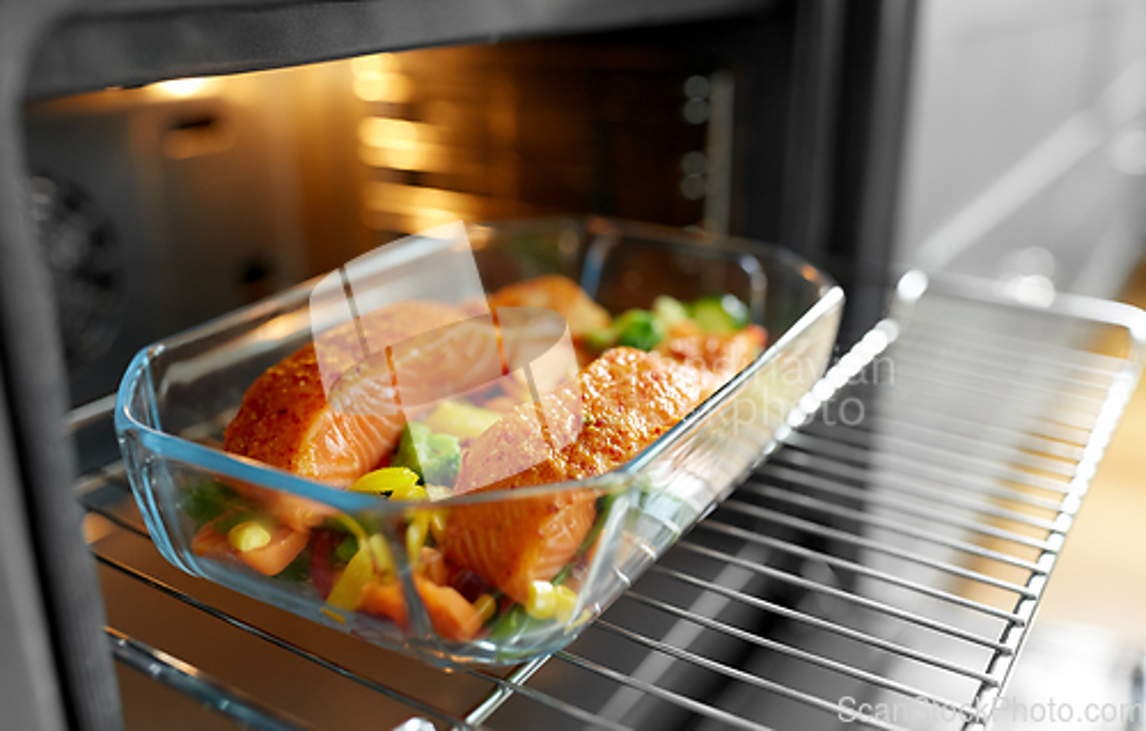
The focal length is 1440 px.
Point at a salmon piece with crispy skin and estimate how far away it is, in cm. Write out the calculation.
Pixel: (555, 457)
Edge pixels: (461, 567), (665, 358)
Apparent span = √((665 − 461)² + (567 − 358)²) = 292 px
Real span ≈ 10.0 cm
Distance = focal length × real span ÷ apparent span = 1440 × 10.0 ÷ 292 = 49.3 cm
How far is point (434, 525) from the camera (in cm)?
43.3
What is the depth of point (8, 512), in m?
0.37
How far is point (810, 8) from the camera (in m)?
0.68
